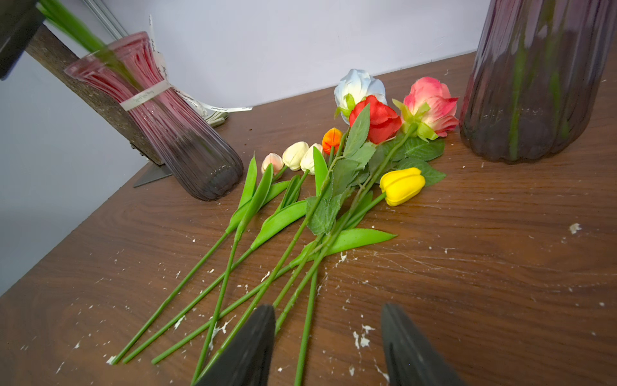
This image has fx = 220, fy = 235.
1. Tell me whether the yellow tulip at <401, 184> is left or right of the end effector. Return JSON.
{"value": "right"}
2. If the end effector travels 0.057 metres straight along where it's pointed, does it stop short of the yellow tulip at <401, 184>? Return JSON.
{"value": true}
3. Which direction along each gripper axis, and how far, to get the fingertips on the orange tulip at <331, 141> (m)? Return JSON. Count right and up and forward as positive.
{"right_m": 0.018, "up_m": 0.011, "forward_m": 0.251}
